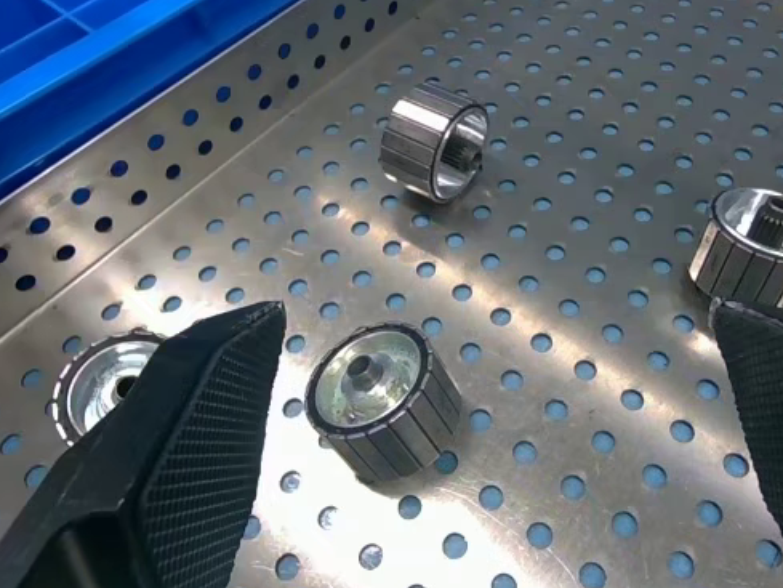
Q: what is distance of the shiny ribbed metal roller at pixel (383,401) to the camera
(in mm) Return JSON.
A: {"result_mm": 163}
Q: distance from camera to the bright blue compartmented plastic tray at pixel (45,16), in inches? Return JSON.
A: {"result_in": 10.8}
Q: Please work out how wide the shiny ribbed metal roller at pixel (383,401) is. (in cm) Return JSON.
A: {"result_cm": 3.4}
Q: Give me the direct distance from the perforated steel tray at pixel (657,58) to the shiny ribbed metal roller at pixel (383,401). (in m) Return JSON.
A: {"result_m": 0.209}
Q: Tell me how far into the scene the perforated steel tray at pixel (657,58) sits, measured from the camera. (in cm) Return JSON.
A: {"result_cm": 28.4}
